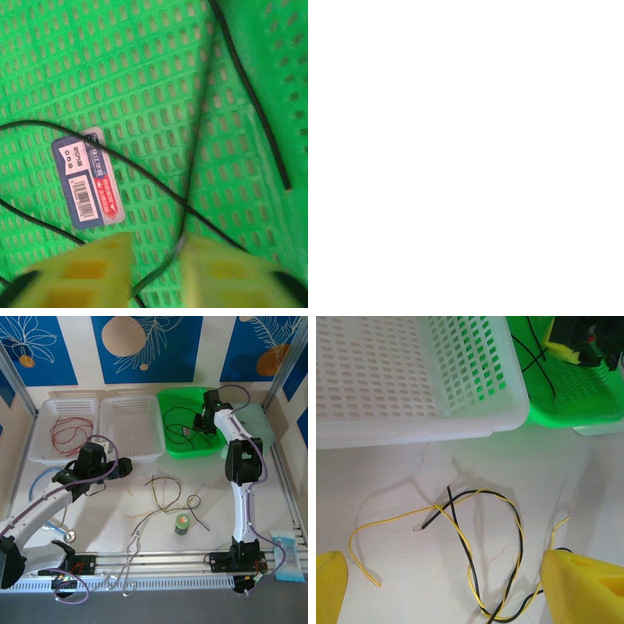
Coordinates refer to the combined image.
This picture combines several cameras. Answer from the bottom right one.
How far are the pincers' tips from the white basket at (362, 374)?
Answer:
Approximately 25 centimetres
